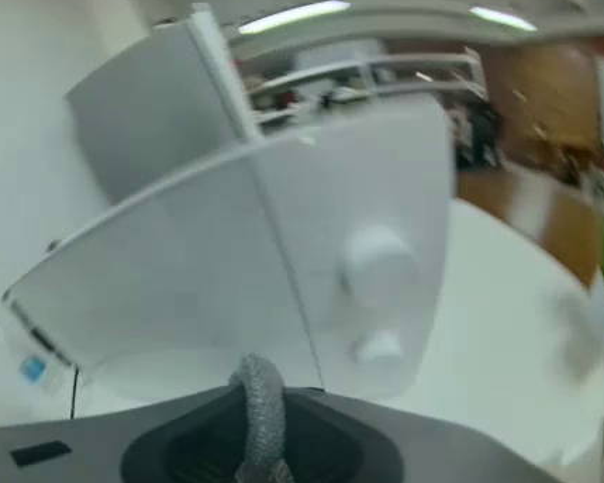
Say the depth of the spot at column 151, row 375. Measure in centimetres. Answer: 18.2cm
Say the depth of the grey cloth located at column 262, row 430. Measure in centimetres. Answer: 7.1cm
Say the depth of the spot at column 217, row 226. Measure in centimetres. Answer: 11.7cm
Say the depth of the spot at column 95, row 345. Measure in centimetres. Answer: 15.9cm
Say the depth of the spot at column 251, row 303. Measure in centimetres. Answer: 14.5cm
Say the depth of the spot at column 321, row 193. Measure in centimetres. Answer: 11.5cm
